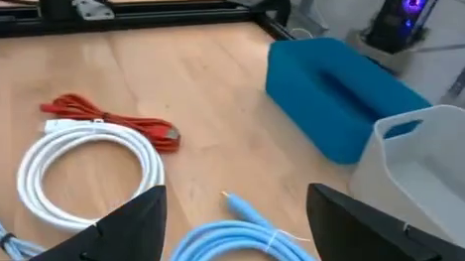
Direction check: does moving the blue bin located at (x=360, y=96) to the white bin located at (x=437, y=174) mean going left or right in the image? right
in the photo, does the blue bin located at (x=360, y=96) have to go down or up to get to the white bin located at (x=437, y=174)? down
